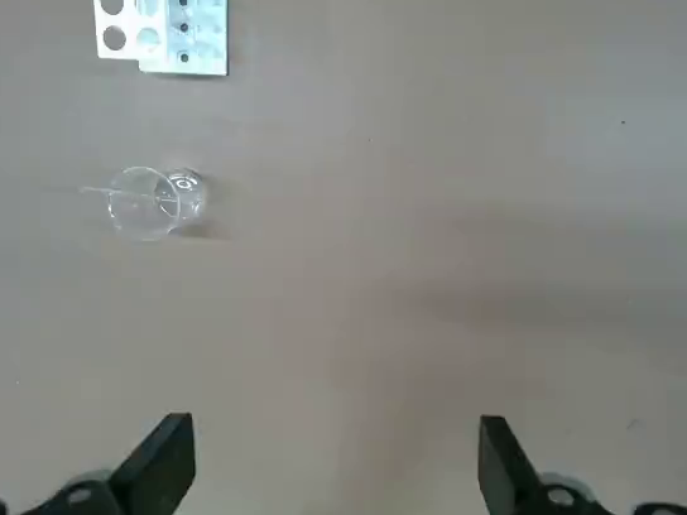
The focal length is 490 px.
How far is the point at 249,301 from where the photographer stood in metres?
0.64

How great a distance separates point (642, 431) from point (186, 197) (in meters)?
0.67

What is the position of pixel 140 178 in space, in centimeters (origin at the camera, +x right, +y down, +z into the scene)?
(-24.9, -9.7, 61.5)

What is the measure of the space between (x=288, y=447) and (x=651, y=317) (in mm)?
511

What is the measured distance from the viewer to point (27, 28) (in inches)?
23.17

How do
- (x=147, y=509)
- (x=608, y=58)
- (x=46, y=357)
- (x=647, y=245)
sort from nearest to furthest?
1. (x=147, y=509)
2. (x=608, y=58)
3. (x=647, y=245)
4. (x=46, y=357)

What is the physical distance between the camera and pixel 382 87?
22.52 inches

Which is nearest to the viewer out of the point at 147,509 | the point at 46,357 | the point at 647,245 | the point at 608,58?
the point at 147,509

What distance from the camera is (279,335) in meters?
0.65

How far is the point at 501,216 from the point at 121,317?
1.663 ft

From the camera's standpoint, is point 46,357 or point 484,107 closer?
point 484,107

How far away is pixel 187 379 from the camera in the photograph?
0.67m

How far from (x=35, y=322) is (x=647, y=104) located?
2.679ft

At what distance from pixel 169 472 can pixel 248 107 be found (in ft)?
1.71

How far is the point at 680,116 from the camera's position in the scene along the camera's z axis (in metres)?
0.55

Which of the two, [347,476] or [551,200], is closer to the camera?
[551,200]

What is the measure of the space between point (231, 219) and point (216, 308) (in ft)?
0.40

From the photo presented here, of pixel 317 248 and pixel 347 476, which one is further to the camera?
pixel 347 476

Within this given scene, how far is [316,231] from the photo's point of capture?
0.61m

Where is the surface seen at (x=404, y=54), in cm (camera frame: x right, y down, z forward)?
(7.1, -23.3, 56.3)

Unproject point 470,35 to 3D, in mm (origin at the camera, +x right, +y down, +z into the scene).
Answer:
(145, -253, 553)

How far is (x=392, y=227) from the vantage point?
1.987 feet

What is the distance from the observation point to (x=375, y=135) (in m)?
0.58
